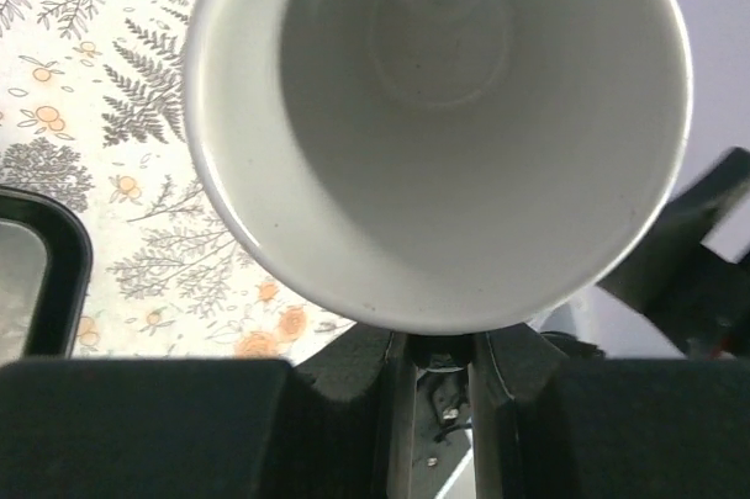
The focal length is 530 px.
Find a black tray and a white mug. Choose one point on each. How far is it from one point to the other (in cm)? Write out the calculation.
Black tray: pixel (10, 247), depth ≈ 30.3 cm
White mug: pixel (464, 215), depth ≈ 10.2 cm
Difference across the image ≈ 25.9 cm
Depth difference = 30.3 - 10.2 = 20.1 cm
Straight-line distance = √(difference across the image² + depth difference²) = √(25.9² + 20.1²) = 32.8 cm
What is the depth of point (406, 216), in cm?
10.1
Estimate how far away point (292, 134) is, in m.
0.092
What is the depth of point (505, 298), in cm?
8.6
